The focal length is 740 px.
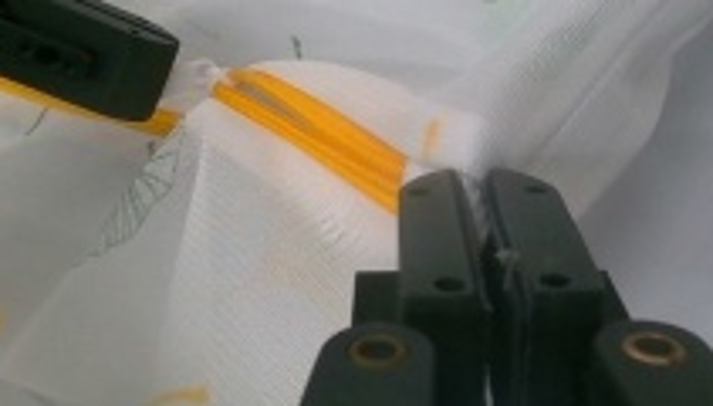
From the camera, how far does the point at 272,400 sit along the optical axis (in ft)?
0.50

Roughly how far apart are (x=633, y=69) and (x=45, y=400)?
190 millimetres

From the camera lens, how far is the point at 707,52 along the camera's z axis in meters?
0.16

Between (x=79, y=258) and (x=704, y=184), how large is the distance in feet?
0.60

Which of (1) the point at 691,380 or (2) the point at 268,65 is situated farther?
(2) the point at 268,65

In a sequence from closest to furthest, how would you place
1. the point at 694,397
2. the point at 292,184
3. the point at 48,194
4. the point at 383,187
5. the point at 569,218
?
the point at 694,397 < the point at 569,218 < the point at 383,187 < the point at 292,184 < the point at 48,194

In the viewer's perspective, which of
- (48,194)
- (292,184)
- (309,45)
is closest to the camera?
(292,184)

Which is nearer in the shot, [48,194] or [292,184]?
[292,184]

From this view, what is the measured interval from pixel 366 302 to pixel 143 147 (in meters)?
0.17

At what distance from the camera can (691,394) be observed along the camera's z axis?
60 mm

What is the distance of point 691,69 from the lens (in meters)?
0.16

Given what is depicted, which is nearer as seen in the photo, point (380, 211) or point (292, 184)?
point (380, 211)

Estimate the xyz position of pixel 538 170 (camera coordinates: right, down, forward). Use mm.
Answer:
(33, -6, 132)

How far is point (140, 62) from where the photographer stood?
0.19m

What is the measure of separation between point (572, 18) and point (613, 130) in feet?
0.09

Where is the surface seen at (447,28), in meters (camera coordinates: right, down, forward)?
(0.025, -0.048, 0.200)

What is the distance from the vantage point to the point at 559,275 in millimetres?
78

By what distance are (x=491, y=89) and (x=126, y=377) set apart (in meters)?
0.13

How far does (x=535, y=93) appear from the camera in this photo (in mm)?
130

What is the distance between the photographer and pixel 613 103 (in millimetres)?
143

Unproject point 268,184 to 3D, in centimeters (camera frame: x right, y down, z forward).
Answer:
(-1.9, -0.4, 16.5)

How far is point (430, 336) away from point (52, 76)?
0.14 meters

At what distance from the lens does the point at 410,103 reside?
0.14 metres
